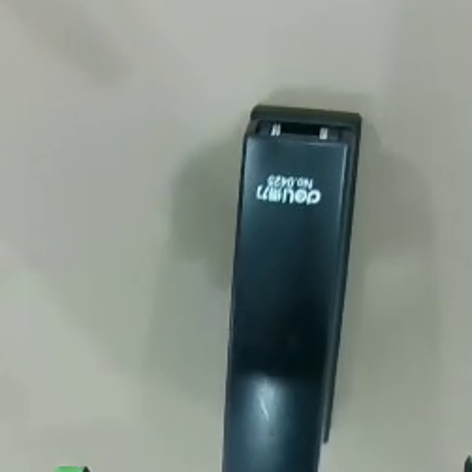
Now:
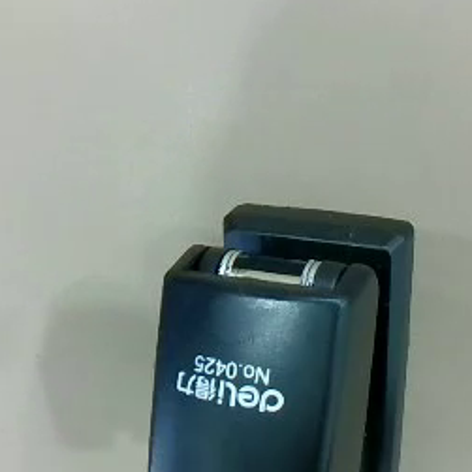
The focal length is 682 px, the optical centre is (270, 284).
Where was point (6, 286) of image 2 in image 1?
[151, 152]
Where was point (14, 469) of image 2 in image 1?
[122, 301]
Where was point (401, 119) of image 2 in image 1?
[450, 71]
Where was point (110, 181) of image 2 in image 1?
[242, 85]
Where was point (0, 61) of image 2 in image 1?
out of view
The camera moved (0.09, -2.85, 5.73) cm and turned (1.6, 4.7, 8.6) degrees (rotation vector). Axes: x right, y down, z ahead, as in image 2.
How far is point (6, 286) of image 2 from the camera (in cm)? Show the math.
Same point in image 1: (151, 152)
Lens distortion: too large to triangulate
Depth by eye ≈ 14.8 cm
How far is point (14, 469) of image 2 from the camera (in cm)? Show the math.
Same point in image 1: (122, 301)
Lens distortion: too large to triangulate
Depth by eye ≈ 17.1 cm
